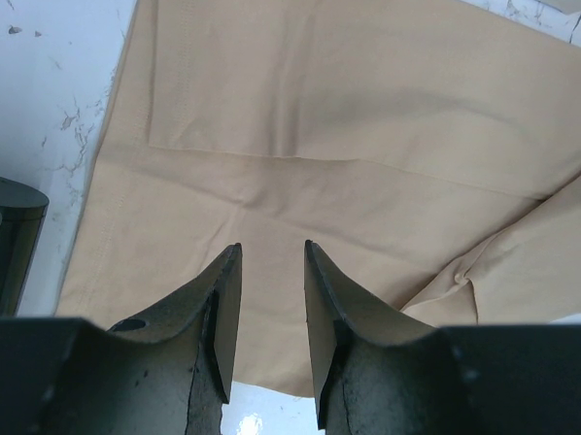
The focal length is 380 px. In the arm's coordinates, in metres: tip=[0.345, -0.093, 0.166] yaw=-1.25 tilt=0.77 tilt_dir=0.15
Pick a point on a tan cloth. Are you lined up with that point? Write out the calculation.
Tan cloth: pixel (165, 208)
Spot straight below the gripper: (242, 205)
Offset right in the image ≈ -0.058 m
Offset up in the image ≈ -0.001 m
Image right, in the arm's axes = (cos(yaw), sin(yaw)) = (cos(-1.25), sin(-1.25)) = (0.315, -0.949)
Image up, in the arm's axes = (-sin(yaw), cos(yaw)) = (0.949, 0.315)
Move = offset right × image right + offset up × image up = -0.058 × (0.315, -0.949) + (-0.001) × (0.949, 0.315) = (-0.019, 0.055) m
Goal = tip + move = (0.345, -0.093) + (-0.019, 0.055) = (0.326, -0.038) m
Distance to move = √((-0.019)² + 0.055²) = 0.058 m
Lined up (within 0.02 m)? 0.058 ≥ 0.02, so no
